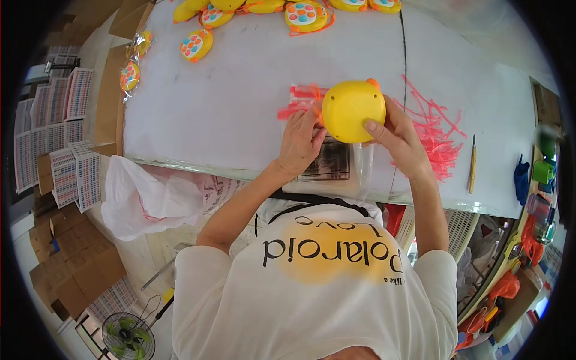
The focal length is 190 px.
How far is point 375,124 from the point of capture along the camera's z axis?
0.206m

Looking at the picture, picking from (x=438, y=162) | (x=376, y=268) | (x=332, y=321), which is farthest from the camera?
(x=438, y=162)

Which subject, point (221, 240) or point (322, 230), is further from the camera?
point (221, 240)

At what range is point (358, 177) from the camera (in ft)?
1.069

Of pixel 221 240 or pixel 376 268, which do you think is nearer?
pixel 376 268

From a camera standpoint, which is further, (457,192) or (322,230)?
(457,192)

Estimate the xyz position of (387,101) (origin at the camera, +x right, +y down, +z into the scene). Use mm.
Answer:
(130, -107, 202)

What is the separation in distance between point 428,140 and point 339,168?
209mm

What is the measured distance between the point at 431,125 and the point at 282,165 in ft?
1.072

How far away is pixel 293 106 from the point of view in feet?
1.084

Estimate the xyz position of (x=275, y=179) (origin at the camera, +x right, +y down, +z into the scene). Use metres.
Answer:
(-0.023, -0.004, 0.316)

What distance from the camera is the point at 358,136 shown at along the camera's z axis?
0.748ft

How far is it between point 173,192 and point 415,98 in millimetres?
621

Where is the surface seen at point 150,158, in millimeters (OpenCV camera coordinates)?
(-404, -69, 426)

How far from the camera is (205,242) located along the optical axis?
11.77 inches

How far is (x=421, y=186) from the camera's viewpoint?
0.215 metres

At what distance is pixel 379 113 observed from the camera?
0.207m

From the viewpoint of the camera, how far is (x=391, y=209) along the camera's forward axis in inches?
26.26

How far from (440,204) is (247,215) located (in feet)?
1.082

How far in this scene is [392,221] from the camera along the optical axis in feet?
2.161

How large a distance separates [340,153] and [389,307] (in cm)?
26.9

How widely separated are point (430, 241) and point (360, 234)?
0.549 ft

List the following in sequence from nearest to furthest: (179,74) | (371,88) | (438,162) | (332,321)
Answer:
(332,321) → (371,88) → (438,162) → (179,74)
